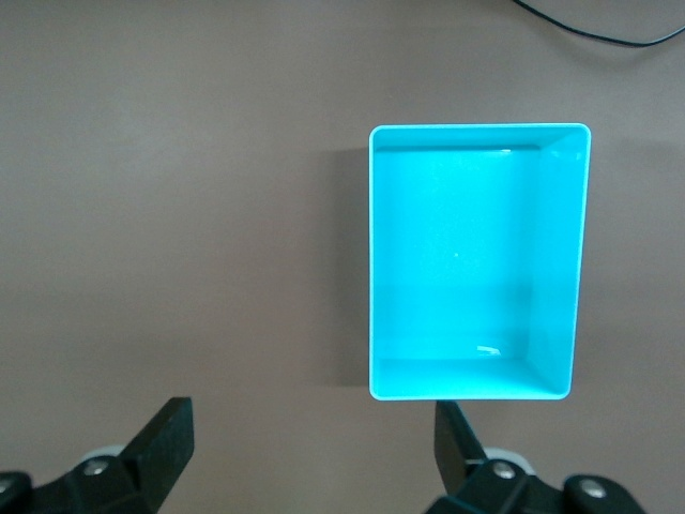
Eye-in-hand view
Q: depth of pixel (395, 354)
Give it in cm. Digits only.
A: 59.5
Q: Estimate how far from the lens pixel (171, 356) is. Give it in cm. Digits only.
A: 60.4
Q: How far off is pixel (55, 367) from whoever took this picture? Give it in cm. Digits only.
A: 61.1
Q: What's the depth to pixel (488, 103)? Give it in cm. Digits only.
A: 54.2
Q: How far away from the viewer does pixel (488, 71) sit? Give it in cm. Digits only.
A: 53.6
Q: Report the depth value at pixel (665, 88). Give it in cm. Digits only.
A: 53.3
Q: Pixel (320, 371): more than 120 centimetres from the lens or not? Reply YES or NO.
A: NO
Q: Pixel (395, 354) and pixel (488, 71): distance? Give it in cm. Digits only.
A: 40.3
